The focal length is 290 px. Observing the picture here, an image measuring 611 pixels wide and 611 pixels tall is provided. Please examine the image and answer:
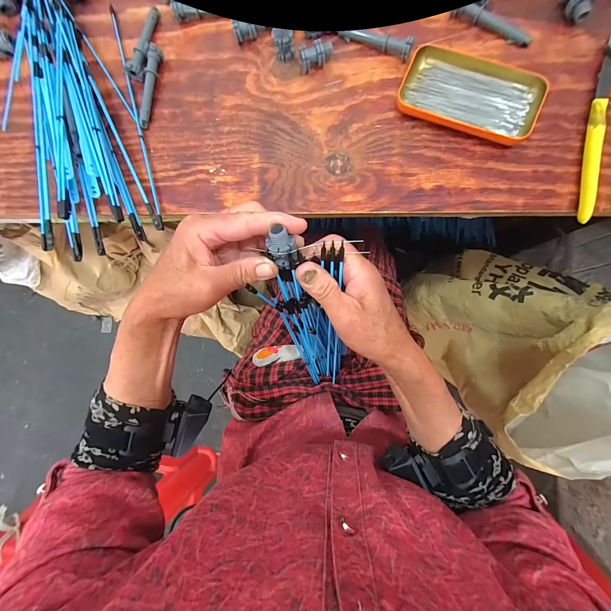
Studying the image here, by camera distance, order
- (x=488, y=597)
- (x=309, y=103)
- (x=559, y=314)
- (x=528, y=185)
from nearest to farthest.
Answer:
(x=488, y=597)
(x=528, y=185)
(x=309, y=103)
(x=559, y=314)

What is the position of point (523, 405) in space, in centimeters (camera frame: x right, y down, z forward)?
(30.7, 14.1, 40.7)

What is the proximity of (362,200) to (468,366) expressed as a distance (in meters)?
0.64

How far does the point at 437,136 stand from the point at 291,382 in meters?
0.40

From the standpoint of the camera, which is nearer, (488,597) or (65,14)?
(488,597)

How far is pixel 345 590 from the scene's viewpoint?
166 mm

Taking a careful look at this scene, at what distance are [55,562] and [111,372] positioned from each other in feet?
0.44

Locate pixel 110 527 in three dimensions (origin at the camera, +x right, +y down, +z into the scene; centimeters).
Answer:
(-14.7, 16.7, 21.8)

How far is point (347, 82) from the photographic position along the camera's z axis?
347 mm

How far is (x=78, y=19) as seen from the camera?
384mm

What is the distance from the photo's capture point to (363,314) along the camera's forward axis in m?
0.24

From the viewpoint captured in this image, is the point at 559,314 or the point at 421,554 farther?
the point at 559,314

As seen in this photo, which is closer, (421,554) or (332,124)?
(421,554)

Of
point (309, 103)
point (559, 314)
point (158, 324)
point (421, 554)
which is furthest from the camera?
point (559, 314)

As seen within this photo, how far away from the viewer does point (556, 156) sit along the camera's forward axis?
31.9cm

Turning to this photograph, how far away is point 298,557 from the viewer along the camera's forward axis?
193 mm

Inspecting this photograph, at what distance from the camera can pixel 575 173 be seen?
31.5cm

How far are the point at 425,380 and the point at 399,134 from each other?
27.7 cm

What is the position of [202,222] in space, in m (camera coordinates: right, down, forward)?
(-0.078, -0.063, 0.220)

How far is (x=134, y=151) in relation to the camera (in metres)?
0.36

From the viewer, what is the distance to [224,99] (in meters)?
0.36

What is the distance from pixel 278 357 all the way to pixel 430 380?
29.6 cm

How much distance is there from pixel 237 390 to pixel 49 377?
1284mm
